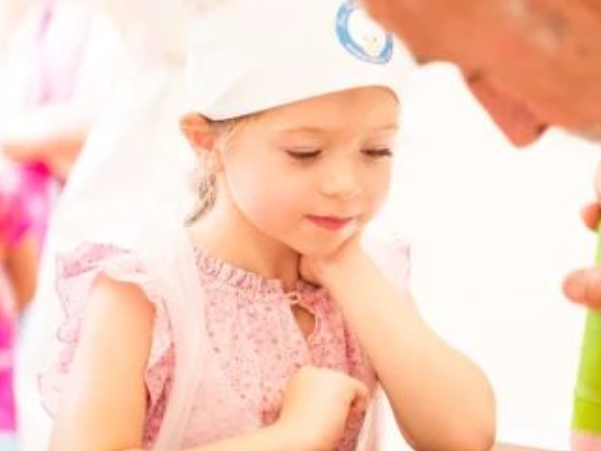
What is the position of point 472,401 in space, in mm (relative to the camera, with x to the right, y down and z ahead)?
(213, 219, 1469)

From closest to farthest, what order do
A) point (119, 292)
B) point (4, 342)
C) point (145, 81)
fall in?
point (119, 292)
point (145, 81)
point (4, 342)

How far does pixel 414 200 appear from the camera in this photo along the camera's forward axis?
7.67 ft

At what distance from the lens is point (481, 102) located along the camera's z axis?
0.78 metres

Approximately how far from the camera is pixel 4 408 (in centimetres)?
266

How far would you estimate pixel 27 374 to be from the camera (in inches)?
86.1

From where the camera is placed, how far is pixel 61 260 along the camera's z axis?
1.47m

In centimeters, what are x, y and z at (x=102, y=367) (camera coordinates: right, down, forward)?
(-22, 16, 133)

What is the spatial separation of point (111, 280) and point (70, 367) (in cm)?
12

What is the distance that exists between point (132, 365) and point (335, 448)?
0.29m

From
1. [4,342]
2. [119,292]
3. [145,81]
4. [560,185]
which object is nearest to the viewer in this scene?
[119,292]

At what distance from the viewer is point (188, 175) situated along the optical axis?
1.70 meters

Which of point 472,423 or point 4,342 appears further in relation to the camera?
point 4,342

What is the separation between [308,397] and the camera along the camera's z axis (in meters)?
1.36

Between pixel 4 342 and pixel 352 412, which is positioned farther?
pixel 4 342

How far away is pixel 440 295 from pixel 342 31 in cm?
100

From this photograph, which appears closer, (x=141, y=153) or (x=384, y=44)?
(x=384, y=44)

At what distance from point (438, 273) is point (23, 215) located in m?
0.94

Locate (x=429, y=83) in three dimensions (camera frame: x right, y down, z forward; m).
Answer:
(0.25, -0.28, 2.33)

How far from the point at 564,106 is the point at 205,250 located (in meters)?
0.87

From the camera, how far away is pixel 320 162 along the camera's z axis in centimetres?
141

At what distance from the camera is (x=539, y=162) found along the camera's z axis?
7.28ft

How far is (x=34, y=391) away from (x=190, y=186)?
2.42 ft
